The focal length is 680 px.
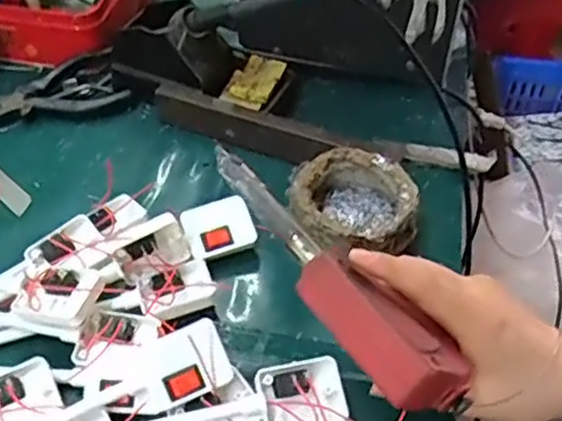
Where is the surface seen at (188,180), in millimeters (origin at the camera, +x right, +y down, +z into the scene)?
(-73, -23, 542)

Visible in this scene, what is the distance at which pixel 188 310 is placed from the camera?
43.6cm

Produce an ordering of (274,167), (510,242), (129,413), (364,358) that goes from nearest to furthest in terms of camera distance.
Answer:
(364,358)
(129,413)
(274,167)
(510,242)

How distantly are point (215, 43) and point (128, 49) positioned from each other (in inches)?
2.88

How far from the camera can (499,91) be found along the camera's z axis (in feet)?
4.038

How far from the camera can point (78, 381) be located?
1.309 feet

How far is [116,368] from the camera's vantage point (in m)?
0.395

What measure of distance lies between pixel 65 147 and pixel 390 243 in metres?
0.278

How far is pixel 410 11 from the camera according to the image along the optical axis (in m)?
0.561

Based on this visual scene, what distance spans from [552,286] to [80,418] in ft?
1.799

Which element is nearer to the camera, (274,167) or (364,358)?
(364,358)

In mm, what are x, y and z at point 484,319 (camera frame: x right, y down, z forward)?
(103, 55, 345)

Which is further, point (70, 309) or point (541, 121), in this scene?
point (541, 121)

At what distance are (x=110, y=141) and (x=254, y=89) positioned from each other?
0.418 feet

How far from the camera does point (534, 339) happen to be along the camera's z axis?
0.361m

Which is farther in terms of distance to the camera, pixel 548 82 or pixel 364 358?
pixel 548 82

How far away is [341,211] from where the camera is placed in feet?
1.625

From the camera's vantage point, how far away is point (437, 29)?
0.568m

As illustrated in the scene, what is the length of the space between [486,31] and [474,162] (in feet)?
2.893

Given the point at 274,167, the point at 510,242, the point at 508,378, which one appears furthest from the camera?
the point at 510,242

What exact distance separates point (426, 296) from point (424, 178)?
217 mm

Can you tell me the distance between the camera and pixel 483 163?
54.3cm

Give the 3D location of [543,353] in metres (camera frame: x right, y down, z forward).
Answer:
(0.138, 0.075, 0.358)
